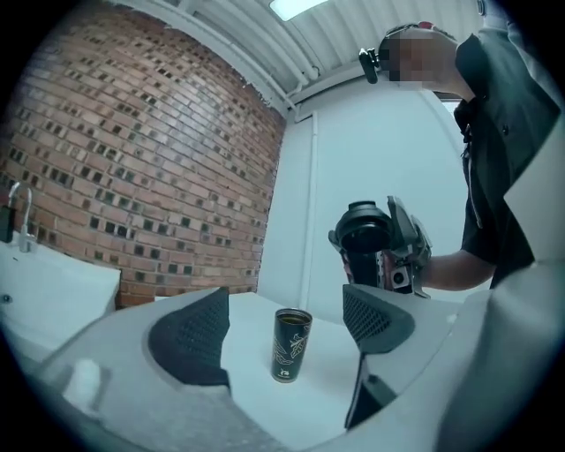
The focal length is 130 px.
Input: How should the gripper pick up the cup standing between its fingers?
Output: Close the fingers gently around its sides and keep it upright in case there is liquid inside.
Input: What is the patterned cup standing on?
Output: A white surface.
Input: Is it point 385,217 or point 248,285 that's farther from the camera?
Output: point 248,285
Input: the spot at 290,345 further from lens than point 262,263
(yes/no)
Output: no
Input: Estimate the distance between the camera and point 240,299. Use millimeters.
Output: 698
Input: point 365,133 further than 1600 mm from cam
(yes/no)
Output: no
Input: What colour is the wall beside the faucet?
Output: It is mostly reddish-brown, with some darker bricks.
